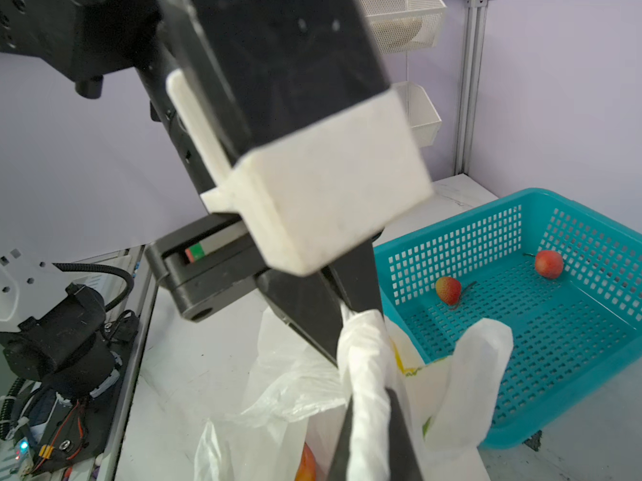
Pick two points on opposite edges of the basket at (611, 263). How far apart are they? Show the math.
True size ≈ 27.1 cm
Edges: (488, 209), (608, 376)
Apparent size = √((608 − 488)² + (376 − 209)²) = 206 px
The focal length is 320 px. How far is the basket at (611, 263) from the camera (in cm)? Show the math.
Depth = focal length × true size ÷ apparent size = 320 × 27.1 ÷ 206 = 42.1 cm
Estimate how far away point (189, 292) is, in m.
0.11
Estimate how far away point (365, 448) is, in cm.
6.6
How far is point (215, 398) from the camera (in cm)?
40.8
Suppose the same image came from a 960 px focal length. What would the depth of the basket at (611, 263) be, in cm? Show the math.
Depth = focal length × true size ÷ apparent size = 960 × 27.1 ÷ 206 = 126.3 cm
